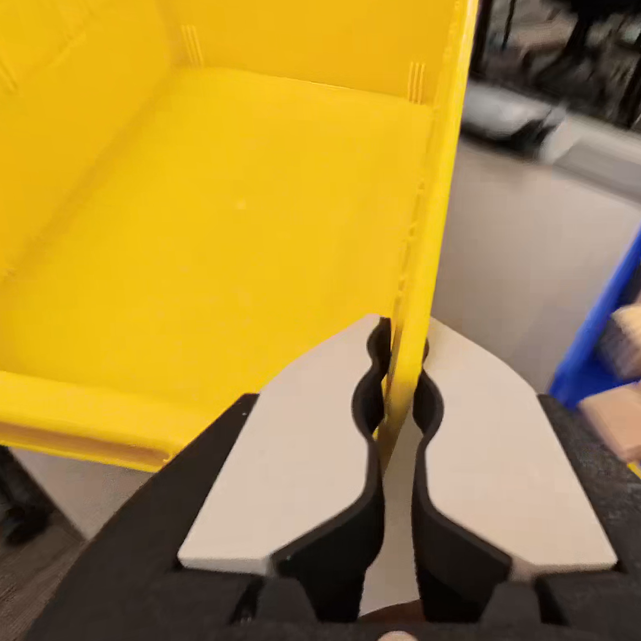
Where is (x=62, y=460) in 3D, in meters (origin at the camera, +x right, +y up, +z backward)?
(-0.150, -0.089, -0.302)

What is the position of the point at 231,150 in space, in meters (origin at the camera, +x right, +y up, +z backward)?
(-0.048, 0.102, -0.298)

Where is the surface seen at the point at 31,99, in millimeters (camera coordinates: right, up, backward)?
(-130, 102, -252)

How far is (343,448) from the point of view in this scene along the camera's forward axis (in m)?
0.080

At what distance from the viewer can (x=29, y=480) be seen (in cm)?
106.7

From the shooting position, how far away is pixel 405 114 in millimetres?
308

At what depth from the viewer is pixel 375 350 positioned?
0.111 m

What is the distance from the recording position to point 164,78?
1.101ft

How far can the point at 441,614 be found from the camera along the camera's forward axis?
195mm

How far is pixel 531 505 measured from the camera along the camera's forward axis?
0.064 meters

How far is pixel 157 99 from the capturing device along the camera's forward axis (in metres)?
0.326

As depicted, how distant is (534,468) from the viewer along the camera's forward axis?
0.229 feet
